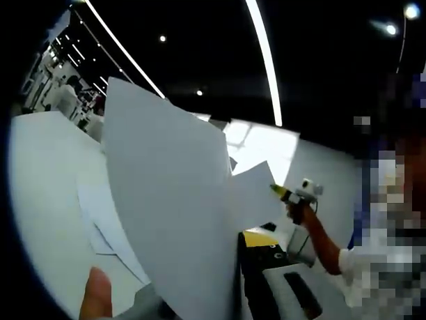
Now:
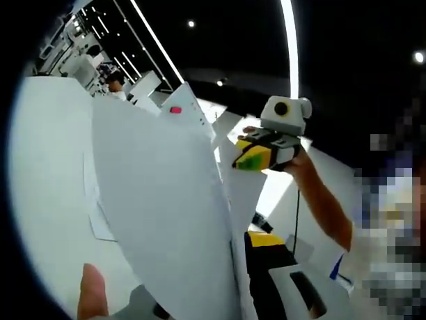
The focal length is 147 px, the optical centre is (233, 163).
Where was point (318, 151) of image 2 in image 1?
[307, 142]
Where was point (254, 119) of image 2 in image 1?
[240, 123]
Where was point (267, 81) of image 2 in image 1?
[245, 83]
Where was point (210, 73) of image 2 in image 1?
[189, 84]
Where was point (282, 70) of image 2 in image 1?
[258, 70]
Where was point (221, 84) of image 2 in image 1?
[200, 93]
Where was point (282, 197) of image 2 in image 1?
hidden
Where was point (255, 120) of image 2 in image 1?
[241, 123]
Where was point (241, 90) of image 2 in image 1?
[221, 97]
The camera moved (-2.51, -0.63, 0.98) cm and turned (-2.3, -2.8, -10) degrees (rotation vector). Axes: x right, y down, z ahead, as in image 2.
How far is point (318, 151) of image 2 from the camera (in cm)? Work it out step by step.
Same point in image 1: (307, 142)
Lens distortion: too large to triangulate
Estimated depth ~ 249.5 cm
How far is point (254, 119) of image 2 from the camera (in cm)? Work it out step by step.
Same point in image 1: (240, 123)
Lens distortion: small
Corrected for the turn = (240, 123) rotated by (2.3, 2.8, 10) degrees = (255, 119)
Parallax in x = 255 - 254 = 1 px, too small to triangulate
Estimated depth ~ 353.2 cm
